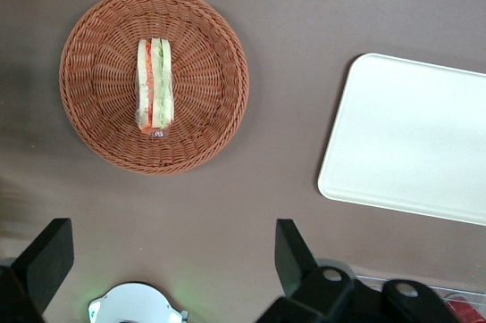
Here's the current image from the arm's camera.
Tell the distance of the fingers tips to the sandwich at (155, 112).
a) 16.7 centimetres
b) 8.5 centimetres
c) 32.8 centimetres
c
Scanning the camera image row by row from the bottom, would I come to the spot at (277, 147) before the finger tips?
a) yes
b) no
b
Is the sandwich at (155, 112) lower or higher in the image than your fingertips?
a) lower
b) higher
b
